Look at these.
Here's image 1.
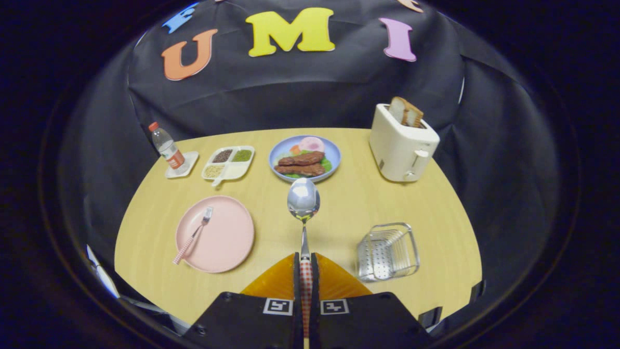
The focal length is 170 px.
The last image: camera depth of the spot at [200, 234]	30.9 centimetres
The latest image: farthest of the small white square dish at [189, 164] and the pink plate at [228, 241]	the small white square dish
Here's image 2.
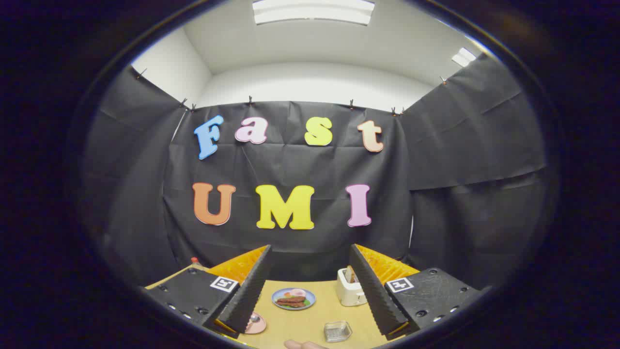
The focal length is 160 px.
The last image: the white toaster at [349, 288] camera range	44.6 centimetres
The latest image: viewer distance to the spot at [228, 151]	92.0 centimetres
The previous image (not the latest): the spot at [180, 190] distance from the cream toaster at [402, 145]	65.1 centimetres
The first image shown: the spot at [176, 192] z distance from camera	41.3 centimetres
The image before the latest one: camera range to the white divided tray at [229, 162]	47.5 centimetres
